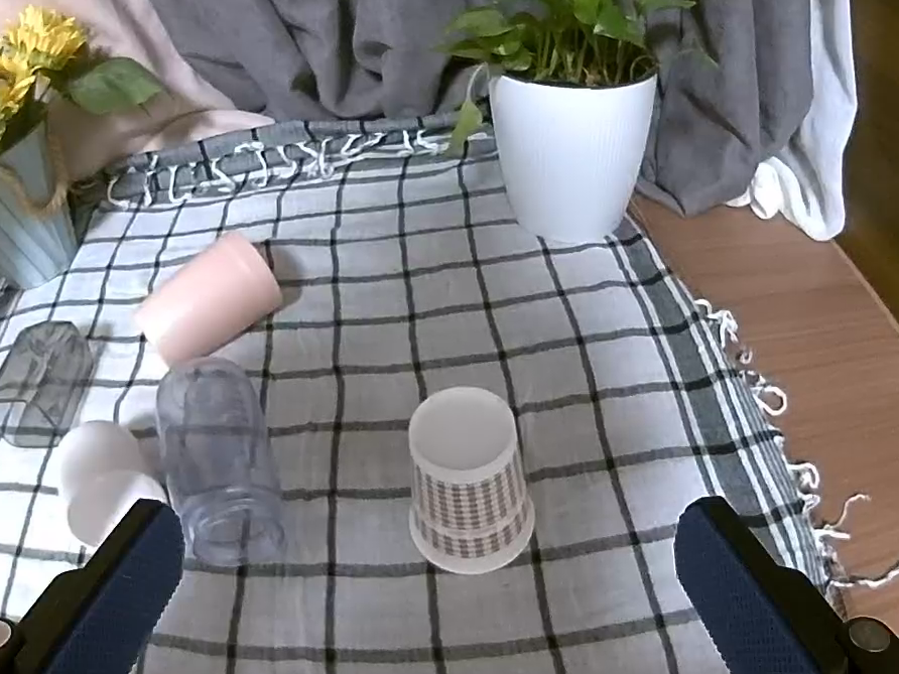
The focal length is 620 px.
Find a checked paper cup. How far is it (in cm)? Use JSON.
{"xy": [471, 483], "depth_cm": 28.3}
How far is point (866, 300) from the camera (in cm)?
46.0
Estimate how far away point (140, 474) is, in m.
0.341
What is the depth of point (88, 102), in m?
0.507
